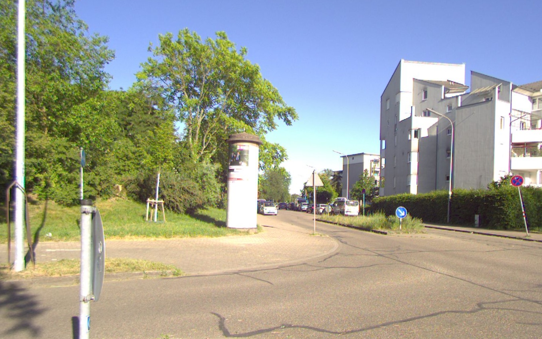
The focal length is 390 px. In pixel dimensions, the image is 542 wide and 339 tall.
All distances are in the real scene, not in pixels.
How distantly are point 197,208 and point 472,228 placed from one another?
57.1ft

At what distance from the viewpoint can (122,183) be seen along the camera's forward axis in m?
23.6

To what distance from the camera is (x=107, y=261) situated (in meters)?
8.21

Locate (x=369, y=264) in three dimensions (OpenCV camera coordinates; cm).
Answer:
(247, 230, 980)

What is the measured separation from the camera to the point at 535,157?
41.2 meters

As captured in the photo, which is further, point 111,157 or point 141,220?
point 111,157

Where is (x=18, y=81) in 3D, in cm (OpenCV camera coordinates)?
(-494, -165, 776)

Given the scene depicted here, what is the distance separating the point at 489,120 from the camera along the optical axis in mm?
41430

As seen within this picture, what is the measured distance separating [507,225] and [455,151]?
20.1 metres

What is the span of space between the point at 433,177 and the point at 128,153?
126ft

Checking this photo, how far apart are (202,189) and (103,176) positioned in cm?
694

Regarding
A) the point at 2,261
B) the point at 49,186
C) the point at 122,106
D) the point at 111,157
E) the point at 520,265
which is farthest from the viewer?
the point at 122,106

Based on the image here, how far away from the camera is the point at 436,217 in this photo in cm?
3363

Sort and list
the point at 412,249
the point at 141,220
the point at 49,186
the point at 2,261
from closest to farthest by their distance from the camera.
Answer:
the point at 2,261 < the point at 412,249 < the point at 141,220 < the point at 49,186

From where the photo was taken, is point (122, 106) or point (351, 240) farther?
point (122, 106)

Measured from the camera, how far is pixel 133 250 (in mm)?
10558

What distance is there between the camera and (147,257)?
9756 millimetres

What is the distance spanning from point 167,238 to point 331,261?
231 inches

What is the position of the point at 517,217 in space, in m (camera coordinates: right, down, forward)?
(16.11, 3.06, 25.85)

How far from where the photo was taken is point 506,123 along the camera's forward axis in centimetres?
4256

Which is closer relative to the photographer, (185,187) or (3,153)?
(3,153)

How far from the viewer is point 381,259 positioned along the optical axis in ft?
35.5

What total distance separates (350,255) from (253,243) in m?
3.36
